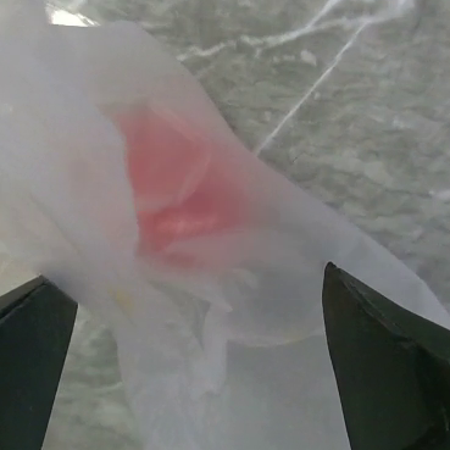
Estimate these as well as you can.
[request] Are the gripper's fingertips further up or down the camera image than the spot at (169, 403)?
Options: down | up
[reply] up
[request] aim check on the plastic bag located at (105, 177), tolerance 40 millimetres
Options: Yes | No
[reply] No
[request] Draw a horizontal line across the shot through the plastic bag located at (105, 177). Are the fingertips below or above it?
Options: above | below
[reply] below
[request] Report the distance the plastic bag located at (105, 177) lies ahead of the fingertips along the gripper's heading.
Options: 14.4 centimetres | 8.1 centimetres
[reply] 8.1 centimetres
